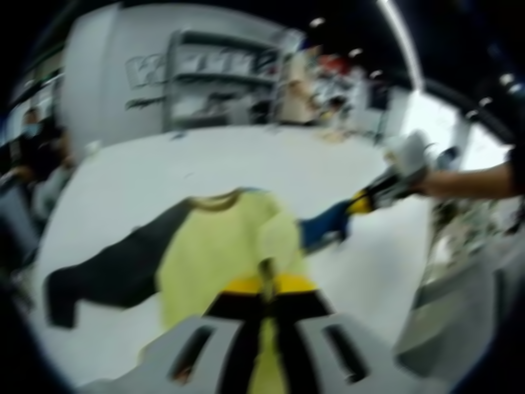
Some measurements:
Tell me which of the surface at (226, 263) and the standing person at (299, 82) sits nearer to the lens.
The surface at (226, 263)
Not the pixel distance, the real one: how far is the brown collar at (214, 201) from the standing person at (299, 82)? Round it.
Roughly 146 centimeters
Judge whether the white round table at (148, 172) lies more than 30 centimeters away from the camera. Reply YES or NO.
YES
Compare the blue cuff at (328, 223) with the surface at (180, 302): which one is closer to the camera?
The surface at (180, 302)
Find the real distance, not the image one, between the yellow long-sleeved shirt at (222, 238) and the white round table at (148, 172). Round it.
Roughly 36 centimeters
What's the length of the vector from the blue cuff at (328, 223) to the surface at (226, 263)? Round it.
Roughly 19 centimeters
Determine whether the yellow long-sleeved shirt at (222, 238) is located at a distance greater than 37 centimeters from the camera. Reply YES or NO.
NO
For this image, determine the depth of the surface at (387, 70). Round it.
Roughly 320 centimeters
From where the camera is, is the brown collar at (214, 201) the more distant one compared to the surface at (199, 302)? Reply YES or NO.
YES
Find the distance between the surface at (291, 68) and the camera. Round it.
Roughly 127 centimeters
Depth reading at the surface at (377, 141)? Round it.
Roughly 183 centimeters
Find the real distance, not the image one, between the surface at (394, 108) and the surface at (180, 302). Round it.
Roughly 577 centimeters
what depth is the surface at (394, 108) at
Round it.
Roughly 357 centimeters
